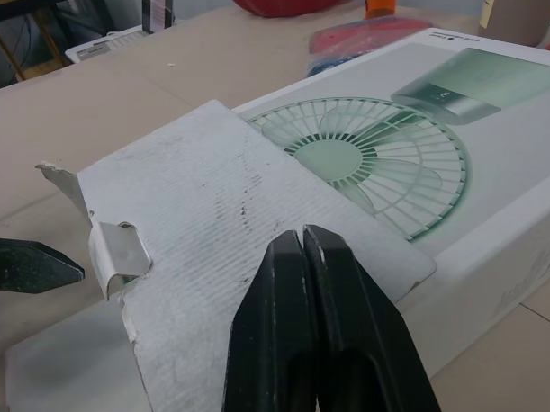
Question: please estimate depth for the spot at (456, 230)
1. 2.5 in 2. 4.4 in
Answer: 2

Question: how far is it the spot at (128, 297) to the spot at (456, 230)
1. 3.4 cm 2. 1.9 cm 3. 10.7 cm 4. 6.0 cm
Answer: 3

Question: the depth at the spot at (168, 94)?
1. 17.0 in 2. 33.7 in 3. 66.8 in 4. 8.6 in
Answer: 1

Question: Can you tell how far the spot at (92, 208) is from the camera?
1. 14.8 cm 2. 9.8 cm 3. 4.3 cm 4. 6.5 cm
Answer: 1

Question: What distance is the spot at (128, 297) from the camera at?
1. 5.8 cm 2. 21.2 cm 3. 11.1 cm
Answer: 3

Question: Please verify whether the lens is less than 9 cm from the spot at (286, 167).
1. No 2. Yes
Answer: 1

